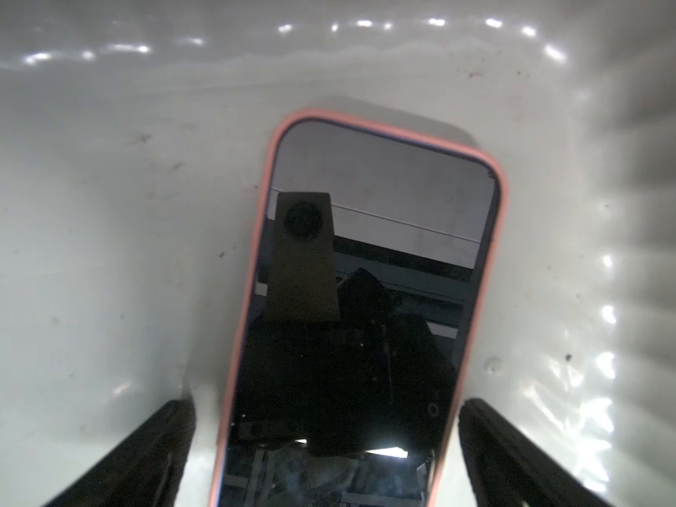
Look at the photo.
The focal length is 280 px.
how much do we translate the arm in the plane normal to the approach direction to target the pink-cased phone right: 0.7 inches, up: 3.2 inches
